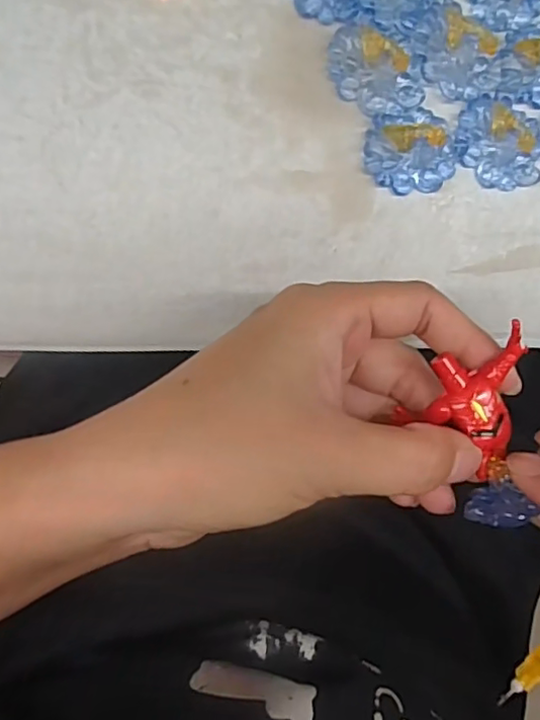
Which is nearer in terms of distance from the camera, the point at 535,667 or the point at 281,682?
the point at 535,667

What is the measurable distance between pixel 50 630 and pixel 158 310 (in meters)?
0.124

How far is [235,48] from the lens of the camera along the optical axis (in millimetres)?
212

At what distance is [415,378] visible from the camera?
0.191 meters

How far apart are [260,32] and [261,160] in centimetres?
4.6

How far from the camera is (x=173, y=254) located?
219 mm

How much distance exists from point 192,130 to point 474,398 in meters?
0.137

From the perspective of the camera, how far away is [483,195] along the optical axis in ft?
0.727

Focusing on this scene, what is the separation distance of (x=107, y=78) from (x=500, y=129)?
14.5cm

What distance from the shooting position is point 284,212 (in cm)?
21.9

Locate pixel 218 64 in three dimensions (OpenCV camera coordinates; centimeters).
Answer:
(-1.8, -10.7, 21.2)

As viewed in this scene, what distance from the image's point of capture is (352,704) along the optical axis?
21.3cm

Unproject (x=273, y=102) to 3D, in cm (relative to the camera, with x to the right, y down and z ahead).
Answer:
(0.2, -9.5, 21.4)

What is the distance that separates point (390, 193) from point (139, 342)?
10.9cm

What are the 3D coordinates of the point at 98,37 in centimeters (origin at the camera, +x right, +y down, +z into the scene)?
(-6.0, -11.4, 21.0)

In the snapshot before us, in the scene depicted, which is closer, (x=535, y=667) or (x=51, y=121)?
(x=535, y=667)

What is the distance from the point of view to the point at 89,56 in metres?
0.210

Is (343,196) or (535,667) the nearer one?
(535,667)

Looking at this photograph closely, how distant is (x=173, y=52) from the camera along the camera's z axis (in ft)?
0.693

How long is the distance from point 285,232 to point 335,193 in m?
0.024

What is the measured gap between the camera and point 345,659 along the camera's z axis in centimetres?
22.9
